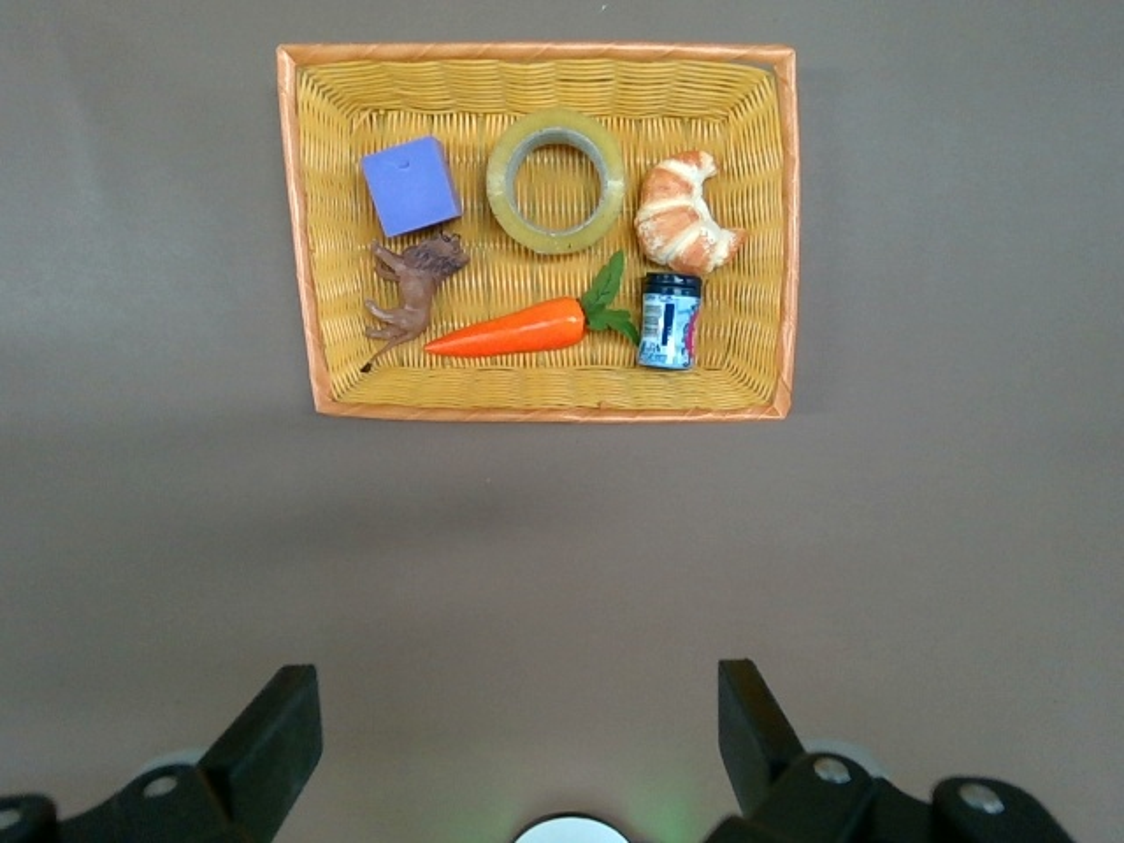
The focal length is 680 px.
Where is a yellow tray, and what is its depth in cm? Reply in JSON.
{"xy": [357, 100], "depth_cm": 55.5}
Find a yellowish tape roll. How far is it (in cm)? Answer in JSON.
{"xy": [564, 127], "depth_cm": 53.4}
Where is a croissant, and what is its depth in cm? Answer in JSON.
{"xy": [680, 236], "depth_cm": 55.5}
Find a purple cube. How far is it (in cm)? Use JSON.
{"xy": [415, 197], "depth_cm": 53.3}
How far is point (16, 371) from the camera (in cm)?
61.9
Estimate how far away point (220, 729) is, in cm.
68.2
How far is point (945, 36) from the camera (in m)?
0.564
